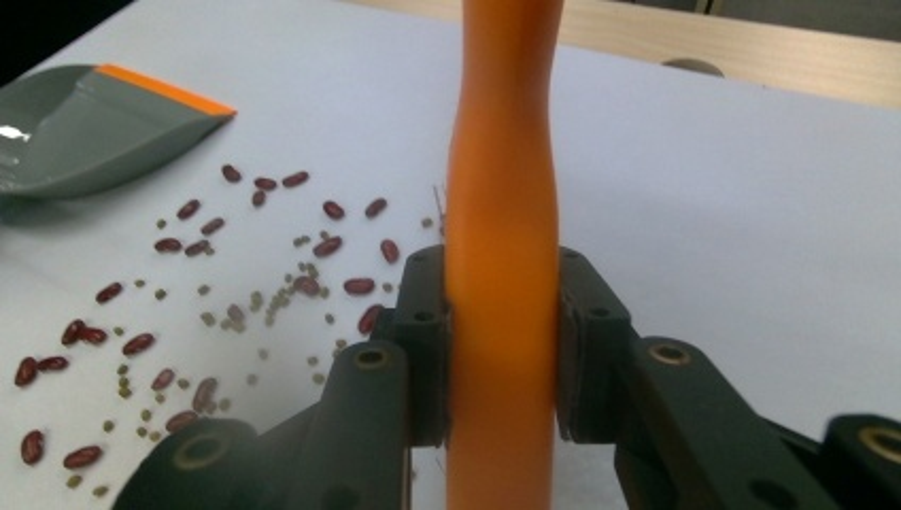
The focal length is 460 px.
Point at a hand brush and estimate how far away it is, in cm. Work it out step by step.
Location: (502, 160)
Edges: (444, 254), (557, 255)
Span in pixels = √((557 − 444)² + (255 − 254)²) = 113 px
Real span ≈ 2.1 cm
Depth = focal length × real span / span in pixels = 460 × 2.1 / 113 = 8.5 cm
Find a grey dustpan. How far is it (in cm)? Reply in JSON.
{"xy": [83, 128], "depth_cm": 36.7}
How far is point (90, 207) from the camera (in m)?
0.317
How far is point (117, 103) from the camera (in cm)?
37.8
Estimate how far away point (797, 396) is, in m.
0.188
